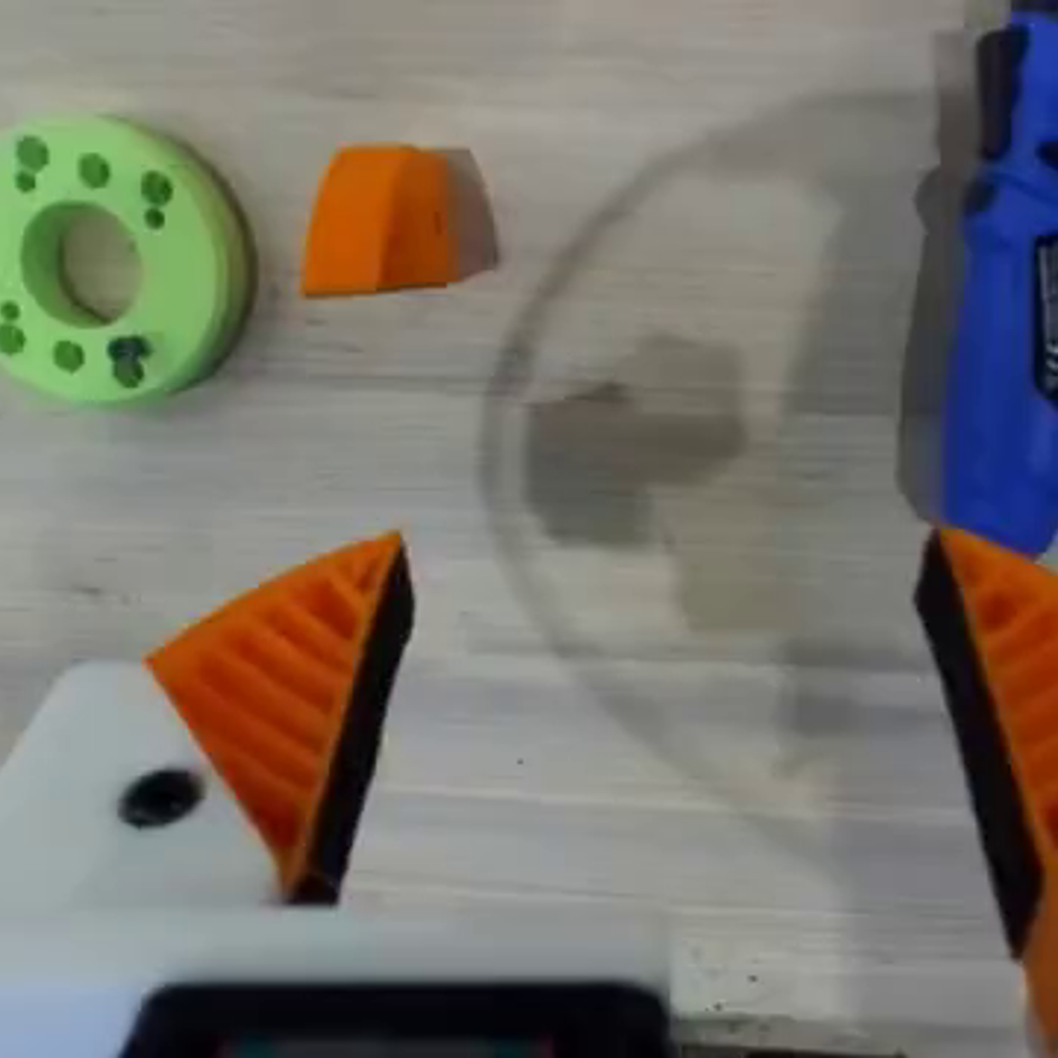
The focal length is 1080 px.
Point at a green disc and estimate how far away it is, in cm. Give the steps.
Position in the image: (63, 166)
Edges: (98, 119), (98, 401)
Apparent span = 401 - 119 = 282 px
Physical span ≈ 8.5 cm
Distance from the camera = focal length * physical span / apparent span = 1080 * 8.5 / 282 = 32.6 cm
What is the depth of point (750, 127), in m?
0.33
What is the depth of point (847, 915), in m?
0.39
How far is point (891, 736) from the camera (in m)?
0.38
